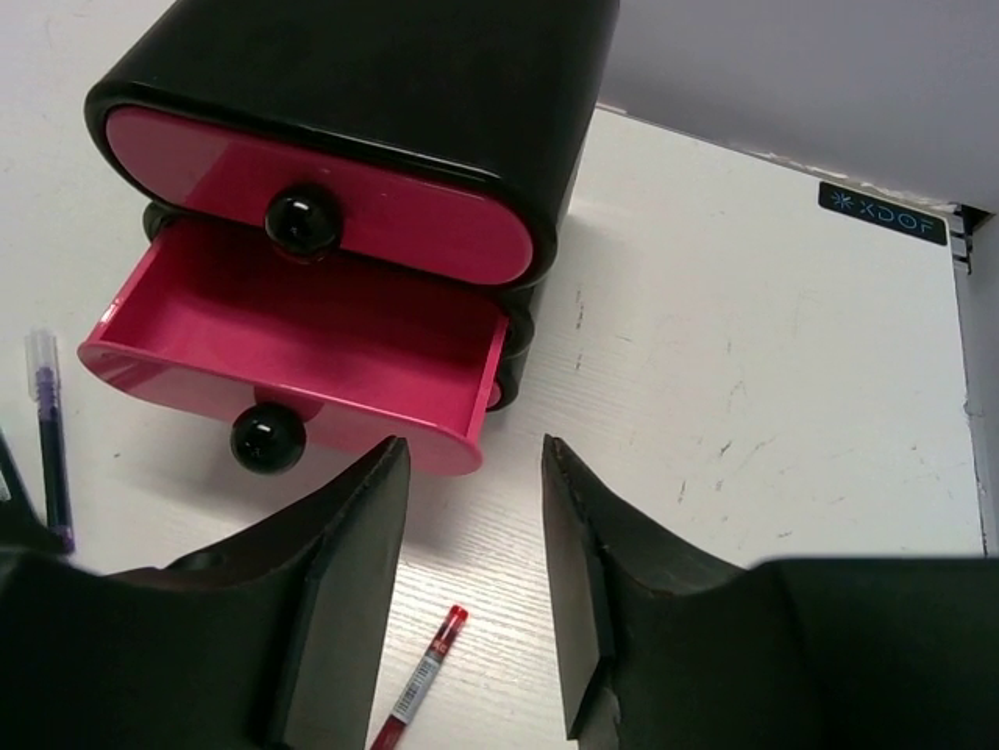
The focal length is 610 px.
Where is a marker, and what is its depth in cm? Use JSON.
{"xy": [42, 355], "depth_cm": 36.2}
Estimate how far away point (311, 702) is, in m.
0.075
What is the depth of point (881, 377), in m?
0.427
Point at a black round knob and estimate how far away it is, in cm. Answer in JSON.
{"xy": [269, 430], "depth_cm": 25.0}
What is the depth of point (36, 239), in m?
0.405
